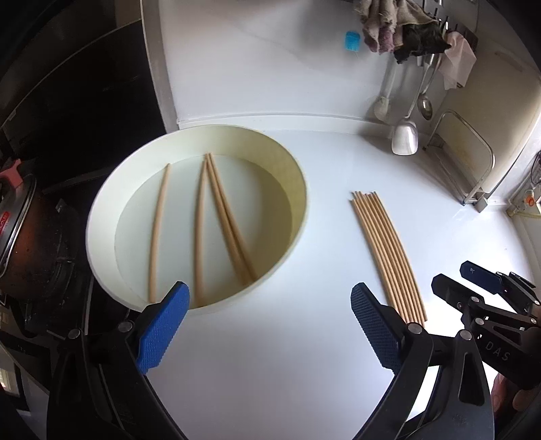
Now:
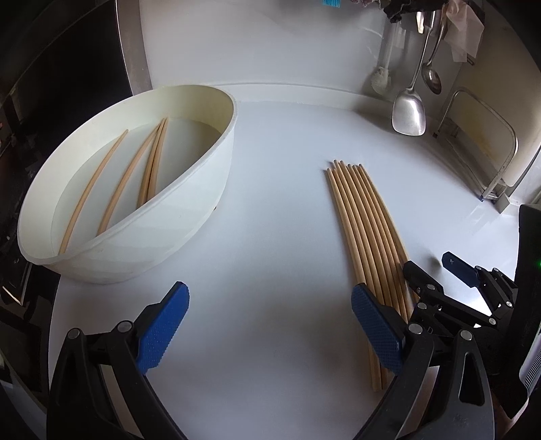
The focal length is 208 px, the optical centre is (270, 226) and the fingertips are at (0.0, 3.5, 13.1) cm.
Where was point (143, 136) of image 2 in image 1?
[194, 172]
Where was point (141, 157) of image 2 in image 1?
[205, 191]
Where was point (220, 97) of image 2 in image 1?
[266, 140]
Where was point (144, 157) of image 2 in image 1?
[207, 191]
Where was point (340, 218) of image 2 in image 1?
[368, 241]
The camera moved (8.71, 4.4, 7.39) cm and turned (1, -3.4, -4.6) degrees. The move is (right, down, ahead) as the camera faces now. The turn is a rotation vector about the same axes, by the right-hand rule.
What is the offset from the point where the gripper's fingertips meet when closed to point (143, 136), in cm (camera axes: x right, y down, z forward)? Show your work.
In image 1: (194, 172)
Lens distortion: too large to triangulate
Depth by eye ≈ 24.0 cm
Right of the camera ≈ -18.4 cm
Down from the camera ≈ -12.9 cm
Offset = (right, down, depth) − fingertips = (-18.4, -12.9, 24.0) − (0.0, 3.5, 13.1) = (-18.4, -16.4, 10.9) cm
Between the fingers? no
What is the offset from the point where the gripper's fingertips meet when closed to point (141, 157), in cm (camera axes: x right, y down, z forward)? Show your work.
In image 1: (205, 191)
Lens distortion: too large to triangulate
Depth by eye ≈ 21.3 cm
Right of the camera ≈ -16.1 cm
Down from the camera ≈ -8.5 cm
Offset = (right, down, depth) − fingertips = (-16.1, -8.5, 21.3) − (0.0, 3.5, 13.1) = (-16.1, -12.0, 8.2) cm
Between the fingers? no
